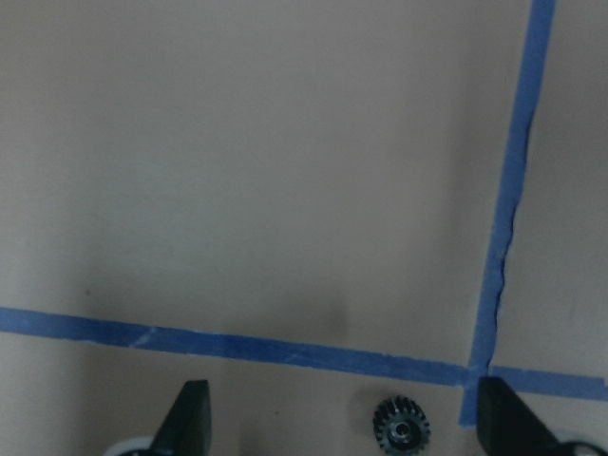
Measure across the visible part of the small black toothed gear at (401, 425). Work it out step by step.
Actual size ≈ 2.1 cm
Opposite edges: (376, 438), (424, 415)
Size in the image = √((424 - 376)² + (438 - 415)²) = 53 px
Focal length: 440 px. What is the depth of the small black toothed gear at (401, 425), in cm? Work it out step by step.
Depth = focal length × actual size / size in the image = 440 × 2.1 / 53 = 17.4 cm
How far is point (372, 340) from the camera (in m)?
0.176
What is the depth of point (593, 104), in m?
0.172
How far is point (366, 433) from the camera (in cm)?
17.8
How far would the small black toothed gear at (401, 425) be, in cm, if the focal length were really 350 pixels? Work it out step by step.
Depth = focal length × actual size / size in the image = 350 × 2.1 / 53 = 13.9 cm
